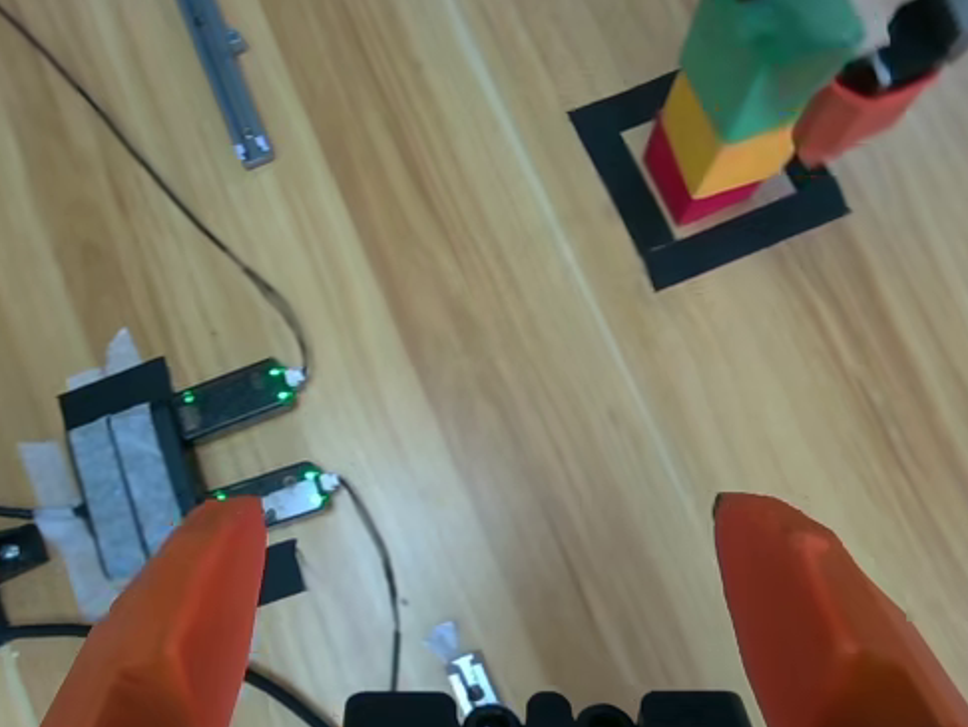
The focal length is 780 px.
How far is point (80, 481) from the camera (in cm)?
35.0
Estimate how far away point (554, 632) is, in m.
0.352
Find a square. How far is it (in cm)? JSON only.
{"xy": [674, 261], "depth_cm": 37.1}
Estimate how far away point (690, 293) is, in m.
0.369
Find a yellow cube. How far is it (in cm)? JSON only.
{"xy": [714, 164], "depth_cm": 31.0}
